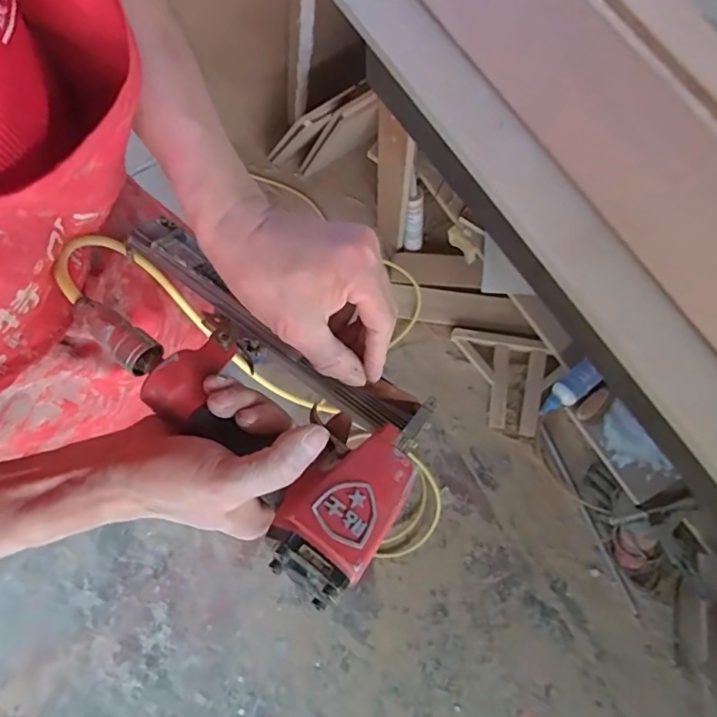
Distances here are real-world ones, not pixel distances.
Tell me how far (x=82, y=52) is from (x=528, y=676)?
1292 millimetres

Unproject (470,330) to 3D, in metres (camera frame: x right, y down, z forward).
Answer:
(0.270, -0.068, 1.204)

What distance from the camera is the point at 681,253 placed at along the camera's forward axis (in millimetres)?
427

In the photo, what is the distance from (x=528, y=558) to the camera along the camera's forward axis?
1.148 m

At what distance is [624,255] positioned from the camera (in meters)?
0.474

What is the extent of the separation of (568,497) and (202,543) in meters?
0.868

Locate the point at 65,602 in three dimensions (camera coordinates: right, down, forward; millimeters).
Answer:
(-689, 574, 1171)

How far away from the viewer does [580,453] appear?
1.161 metres

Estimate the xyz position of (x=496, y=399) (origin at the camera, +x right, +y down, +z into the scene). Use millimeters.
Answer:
(338, 101, 1220)

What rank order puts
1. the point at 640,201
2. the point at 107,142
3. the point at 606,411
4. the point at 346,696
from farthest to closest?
the point at 346,696 → the point at 606,411 → the point at 640,201 → the point at 107,142

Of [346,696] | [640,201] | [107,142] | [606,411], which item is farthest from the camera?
[346,696]

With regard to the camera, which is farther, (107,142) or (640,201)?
(640,201)

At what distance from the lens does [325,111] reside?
89.0 centimetres

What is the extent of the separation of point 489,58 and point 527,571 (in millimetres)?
1046

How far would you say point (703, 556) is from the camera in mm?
930

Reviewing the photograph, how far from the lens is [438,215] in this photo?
1.291 meters

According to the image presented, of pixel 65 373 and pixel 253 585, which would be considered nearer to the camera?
pixel 65 373

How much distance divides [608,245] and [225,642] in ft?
3.777

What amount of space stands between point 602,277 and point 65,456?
465 mm

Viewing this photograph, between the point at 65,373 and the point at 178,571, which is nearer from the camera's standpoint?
the point at 65,373

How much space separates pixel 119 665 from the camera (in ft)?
3.731

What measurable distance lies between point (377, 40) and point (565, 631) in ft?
3.876

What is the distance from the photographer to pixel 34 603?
1.180 m
